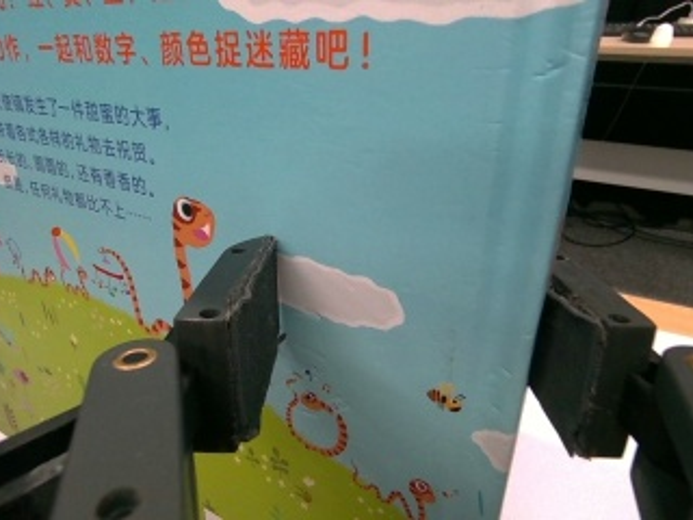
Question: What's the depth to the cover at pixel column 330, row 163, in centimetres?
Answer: The cover at pixel column 330, row 163 sits about 8.3 centimetres away.

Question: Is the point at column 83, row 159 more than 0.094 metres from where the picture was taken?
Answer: yes

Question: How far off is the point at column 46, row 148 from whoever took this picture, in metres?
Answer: Approximately 0.145 metres.

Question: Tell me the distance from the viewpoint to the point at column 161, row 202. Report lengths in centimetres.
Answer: Maybe 11.6 centimetres.

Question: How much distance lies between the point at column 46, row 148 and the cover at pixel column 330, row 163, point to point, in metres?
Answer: Around 0.110 metres, point to point.

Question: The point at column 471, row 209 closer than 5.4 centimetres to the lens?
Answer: no

